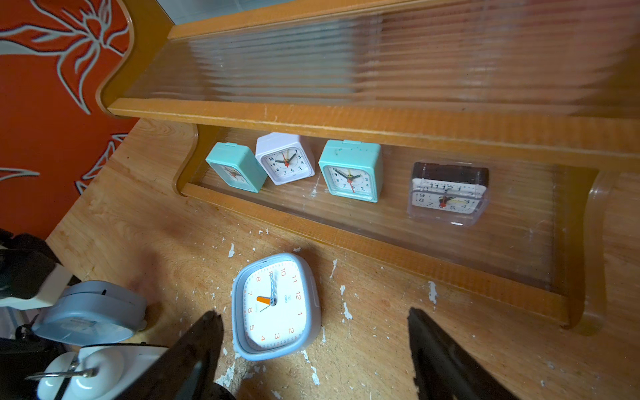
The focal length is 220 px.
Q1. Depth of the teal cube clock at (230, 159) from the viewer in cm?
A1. approx. 28.6 centimeters

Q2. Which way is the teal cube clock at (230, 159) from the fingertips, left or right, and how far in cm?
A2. left by 10.8 centimeters

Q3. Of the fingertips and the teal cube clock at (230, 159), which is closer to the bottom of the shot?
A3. the fingertips

